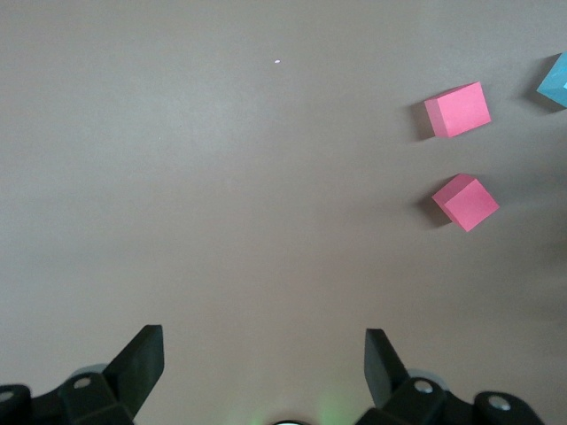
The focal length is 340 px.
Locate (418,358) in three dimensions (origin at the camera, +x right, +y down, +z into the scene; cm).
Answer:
(25.3, 27.2, 65.3)

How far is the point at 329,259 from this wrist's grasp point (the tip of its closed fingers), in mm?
461

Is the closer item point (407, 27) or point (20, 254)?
point (407, 27)

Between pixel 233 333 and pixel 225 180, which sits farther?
pixel 233 333

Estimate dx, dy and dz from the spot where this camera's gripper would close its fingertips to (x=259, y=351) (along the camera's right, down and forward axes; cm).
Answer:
(-4.3, 20.5, 51.0)

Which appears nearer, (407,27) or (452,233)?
(407,27)

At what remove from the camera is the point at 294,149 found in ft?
1.88

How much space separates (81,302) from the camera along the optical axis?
2.213ft

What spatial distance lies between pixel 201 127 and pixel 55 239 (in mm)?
360

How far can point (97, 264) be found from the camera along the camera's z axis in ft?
2.13

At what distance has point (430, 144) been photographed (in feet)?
1.82

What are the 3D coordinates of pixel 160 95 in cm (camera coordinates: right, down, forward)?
(-20.7, -20.0, 56.4)

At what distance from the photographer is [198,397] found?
28.04 inches

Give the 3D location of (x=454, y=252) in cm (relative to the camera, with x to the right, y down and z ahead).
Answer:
(29.5, 6.4, 59.7)

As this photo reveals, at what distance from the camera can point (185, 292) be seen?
0.65 metres

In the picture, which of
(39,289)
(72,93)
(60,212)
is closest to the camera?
(72,93)

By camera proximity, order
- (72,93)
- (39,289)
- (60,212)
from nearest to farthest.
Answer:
(72,93)
(60,212)
(39,289)

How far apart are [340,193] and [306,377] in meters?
0.38

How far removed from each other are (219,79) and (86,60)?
223mm

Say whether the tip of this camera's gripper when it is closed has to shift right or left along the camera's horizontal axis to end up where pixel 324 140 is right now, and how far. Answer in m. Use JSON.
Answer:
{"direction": "right", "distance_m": 0.073}

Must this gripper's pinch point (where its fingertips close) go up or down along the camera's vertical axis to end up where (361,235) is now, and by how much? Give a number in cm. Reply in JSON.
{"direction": "up", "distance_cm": 2.8}

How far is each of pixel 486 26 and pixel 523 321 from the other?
1.665 ft

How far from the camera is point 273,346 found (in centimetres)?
66.9

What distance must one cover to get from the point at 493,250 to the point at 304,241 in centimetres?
32.8

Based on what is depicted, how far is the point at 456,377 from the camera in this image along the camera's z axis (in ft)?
2.16

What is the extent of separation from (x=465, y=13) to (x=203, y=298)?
2.106 ft

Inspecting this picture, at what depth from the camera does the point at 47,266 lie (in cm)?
66.0
